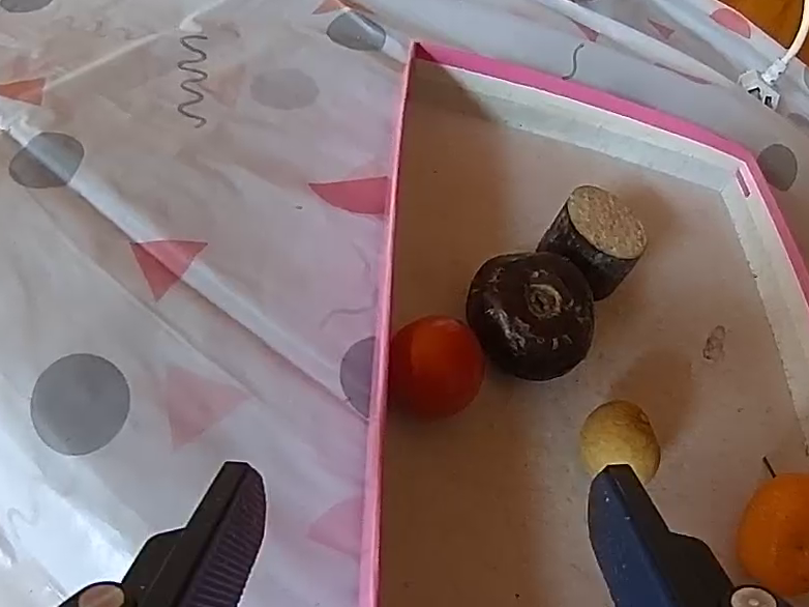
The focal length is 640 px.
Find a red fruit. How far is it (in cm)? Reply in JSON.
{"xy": [436, 367], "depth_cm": 16.9}
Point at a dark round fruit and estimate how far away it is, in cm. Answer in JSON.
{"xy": [531, 315], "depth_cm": 19.1}
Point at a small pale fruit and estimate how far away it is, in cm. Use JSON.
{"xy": [622, 439], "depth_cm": 17.6}
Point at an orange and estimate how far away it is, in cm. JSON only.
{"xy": [795, 535], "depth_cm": 16.2}
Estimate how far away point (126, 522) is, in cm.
14.6
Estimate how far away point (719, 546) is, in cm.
18.7
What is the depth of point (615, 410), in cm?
18.4
